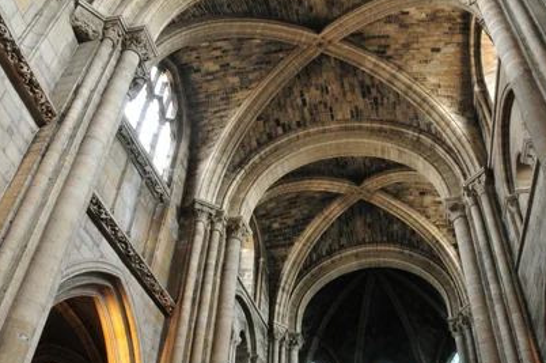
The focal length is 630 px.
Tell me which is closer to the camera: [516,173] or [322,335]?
[516,173]

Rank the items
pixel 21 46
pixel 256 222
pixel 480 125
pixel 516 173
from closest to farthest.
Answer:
1. pixel 21 46
2. pixel 516 173
3. pixel 480 125
4. pixel 256 222

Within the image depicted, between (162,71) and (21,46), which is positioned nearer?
(21,46)

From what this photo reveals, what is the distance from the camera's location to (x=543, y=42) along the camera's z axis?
720cm

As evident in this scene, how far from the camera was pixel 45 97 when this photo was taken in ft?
26.1

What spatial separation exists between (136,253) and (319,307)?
44.0ft

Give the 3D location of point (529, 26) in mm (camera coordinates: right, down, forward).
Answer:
(3151, -1908, 7543)

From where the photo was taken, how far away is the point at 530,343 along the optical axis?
9.51 meters

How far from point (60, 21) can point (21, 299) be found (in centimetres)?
443

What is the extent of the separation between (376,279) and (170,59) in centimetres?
1243

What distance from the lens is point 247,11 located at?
44.4 ft

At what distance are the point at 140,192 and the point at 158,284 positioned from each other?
1856 mm

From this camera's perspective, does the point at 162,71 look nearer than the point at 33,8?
No

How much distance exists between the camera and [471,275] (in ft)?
39.5

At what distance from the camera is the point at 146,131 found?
12.9 meters

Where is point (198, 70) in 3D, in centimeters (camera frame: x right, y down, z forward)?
(-169, -256, 1458)

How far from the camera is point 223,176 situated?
14.4m

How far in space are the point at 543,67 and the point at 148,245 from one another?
302 inches

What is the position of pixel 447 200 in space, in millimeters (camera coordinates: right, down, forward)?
(3869, 421, 13624)

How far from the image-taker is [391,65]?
46.5ft

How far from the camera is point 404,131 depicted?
15134mm

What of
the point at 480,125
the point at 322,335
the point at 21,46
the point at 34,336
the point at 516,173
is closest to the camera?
the point at 34,336

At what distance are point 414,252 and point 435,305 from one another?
3.67 meters
